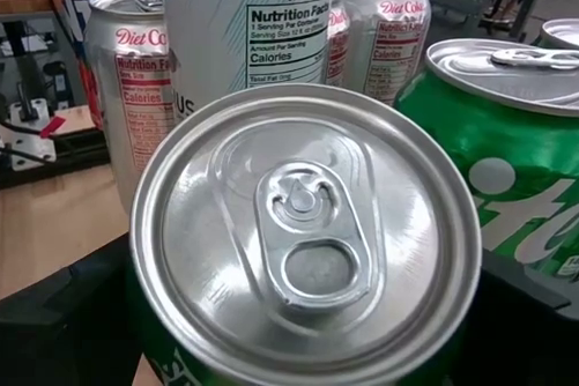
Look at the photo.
If you guide a person facing the camera toward the green Sprite can located at (518, 104) by clock directions, with 12 straight ahead, is it closer to 3 o'clock or 9 o'clock?
Answer: 9 o'clock
Scanning the photo bottom row first and moving up, which gets encountered earlier, the silver Diet Coke can located at (387, 2) or the green Sprite can located at (518, 104)?
Answer: the green Sprite can
If the gripper is at the image centre, which way, right or left, must it move in the image to get away from the silver Diet Coke can located at (387, 2)?
Answer: left
To come at the green Sprite can located at (518, 104) from its side facing the gripper, should you approach it from its left or right, in the camera's view?
Answer: left
